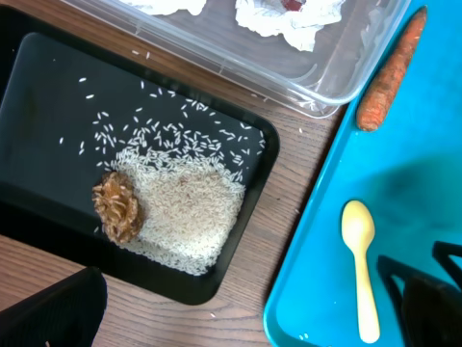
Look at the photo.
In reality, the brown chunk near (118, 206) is 1.5 inches wide.
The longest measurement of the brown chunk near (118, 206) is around 2.6 inches.
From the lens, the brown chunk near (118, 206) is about 11.5 inches away.
